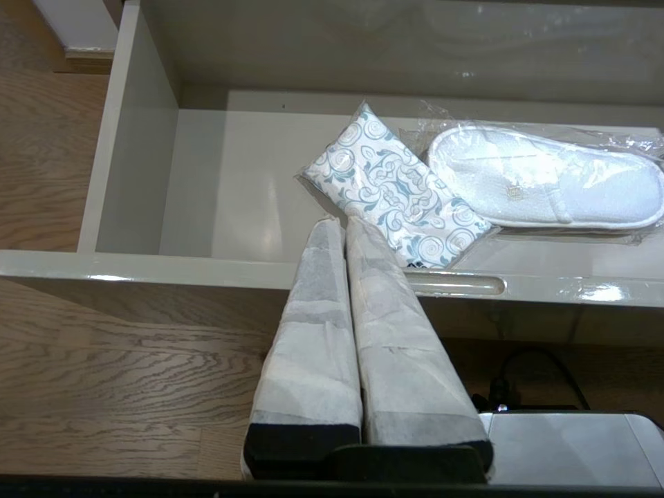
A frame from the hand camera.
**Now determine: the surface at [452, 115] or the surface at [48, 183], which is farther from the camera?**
The surface at [48, 183]

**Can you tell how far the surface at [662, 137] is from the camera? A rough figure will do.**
51 centimeters

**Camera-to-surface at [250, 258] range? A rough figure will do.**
52 centimeters

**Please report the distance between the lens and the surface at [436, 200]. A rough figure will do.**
48 centimeters

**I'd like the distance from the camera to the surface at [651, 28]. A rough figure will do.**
44 centimeters

